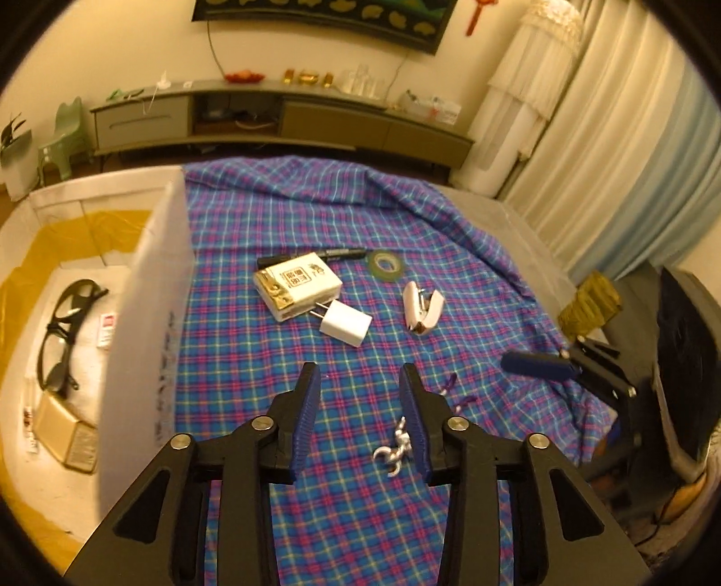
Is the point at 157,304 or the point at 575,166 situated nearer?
the point at 157,304

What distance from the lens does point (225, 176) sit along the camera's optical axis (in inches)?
14.09

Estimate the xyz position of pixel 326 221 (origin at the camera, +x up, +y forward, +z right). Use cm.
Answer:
(10.8, 37.7, -4.1)

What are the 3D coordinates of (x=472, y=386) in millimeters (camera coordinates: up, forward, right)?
(-93, 268, 123)

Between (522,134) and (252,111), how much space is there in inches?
65.28

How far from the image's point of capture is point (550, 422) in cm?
25.5

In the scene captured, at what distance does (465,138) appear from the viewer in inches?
55.28

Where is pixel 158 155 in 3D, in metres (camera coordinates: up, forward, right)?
(0.856, 1.180, -1.176)

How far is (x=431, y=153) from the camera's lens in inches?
57.30

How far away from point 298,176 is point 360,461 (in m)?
0.435

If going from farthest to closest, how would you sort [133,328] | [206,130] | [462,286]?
[206,130]
[462,286]
[133,328]

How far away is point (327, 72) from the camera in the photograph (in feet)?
4.021

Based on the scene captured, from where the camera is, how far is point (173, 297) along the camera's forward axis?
0.188 metres

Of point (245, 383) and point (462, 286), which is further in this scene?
point (462, 286)

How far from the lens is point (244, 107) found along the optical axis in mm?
1236

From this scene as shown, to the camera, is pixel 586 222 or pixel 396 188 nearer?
pixel 396 188

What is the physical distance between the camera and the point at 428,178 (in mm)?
1657

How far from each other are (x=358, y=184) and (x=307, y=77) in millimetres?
1366

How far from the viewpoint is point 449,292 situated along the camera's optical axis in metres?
0.351

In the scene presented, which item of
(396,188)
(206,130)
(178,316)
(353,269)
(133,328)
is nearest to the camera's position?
(133,328)

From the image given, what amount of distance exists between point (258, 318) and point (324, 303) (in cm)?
6.8

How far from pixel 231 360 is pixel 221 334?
1.12 inches

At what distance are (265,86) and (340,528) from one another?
1.577 metres
